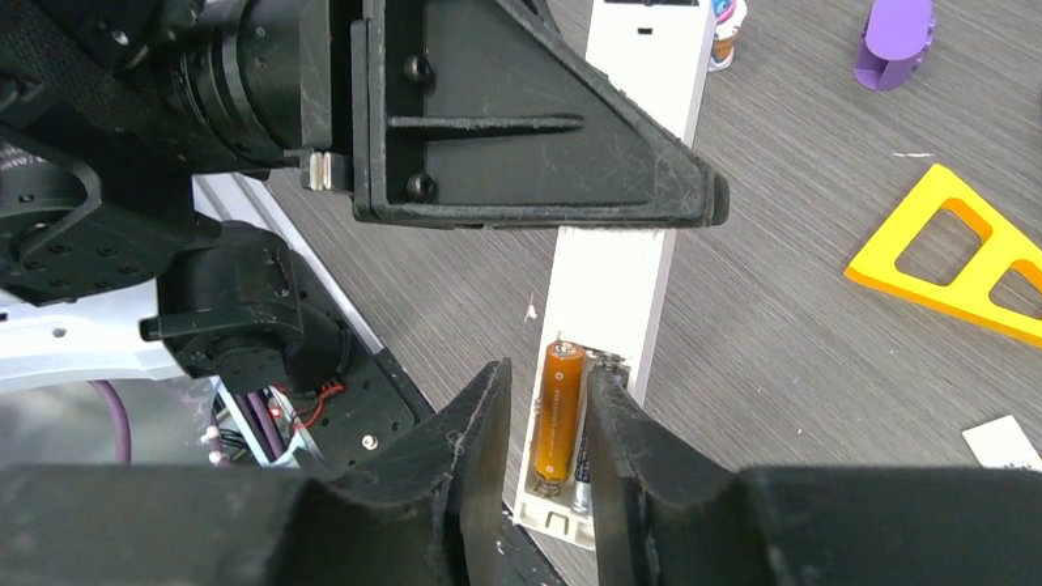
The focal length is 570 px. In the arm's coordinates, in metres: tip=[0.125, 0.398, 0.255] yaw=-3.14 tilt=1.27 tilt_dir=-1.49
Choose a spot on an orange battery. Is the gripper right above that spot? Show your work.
Orange battery: at (564, 365)
Where the gripper would land: (552, 386)
Offset right in the image ≈ 0.004 m
Offset up in the image ≈ 0.005 m
Image right, in the arm's axes = (cos(yaw), sin(yaw)) = (cos(-3.14), sin(-3.14)) = (-1.000, -0.002)
Image up, in the arm's axes = (-sin(yaw), cos(yaw)) = (0.002, -1.000)
Move = offset right × image right + offset up × image up = 0.004 × (-1.000, -0.002) + 0.005 × (0.002, -1.000) = (-0.004, -0.005) m
Target = tip + move = (0.125, 0.398) + (-0.004, -0.005) = (0.121, 0.393) m
Distance to move = √((-0.004)² + (-0.005)²) = 0.006 m
Lined up (within 0.02 m)? 0.006 < 0.02, so yes
